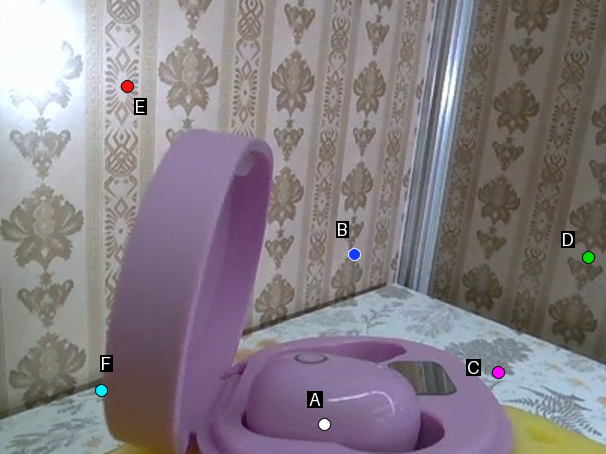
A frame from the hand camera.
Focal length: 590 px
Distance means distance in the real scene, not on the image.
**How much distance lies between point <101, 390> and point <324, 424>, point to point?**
552mm

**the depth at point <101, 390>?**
566mm

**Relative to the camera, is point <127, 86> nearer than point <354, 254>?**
yes

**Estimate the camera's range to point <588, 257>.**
753mm

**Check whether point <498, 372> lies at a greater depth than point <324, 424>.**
yes

